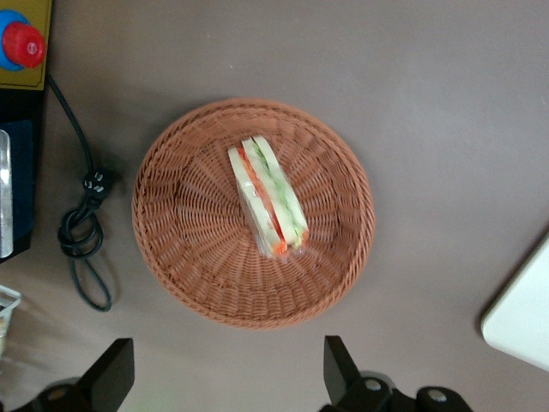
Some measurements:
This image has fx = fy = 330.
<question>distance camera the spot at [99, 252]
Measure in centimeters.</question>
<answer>48.6 centimeters</answer>
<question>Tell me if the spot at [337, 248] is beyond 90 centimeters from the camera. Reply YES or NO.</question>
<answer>NO</answer>
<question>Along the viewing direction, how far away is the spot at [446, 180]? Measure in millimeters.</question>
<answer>422 millimeters</answer>
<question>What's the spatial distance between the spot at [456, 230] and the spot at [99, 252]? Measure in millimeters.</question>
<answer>502 millimeters</answer>
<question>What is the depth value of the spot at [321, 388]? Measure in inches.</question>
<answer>21.0 inches</answer>
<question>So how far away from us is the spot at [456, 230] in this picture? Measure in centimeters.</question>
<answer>44.1 centimeters</answer>
